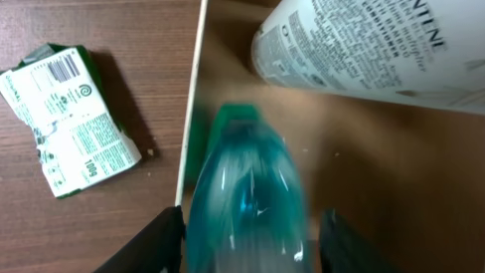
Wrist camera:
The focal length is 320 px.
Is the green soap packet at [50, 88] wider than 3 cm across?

yep

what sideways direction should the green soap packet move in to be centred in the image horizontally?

right

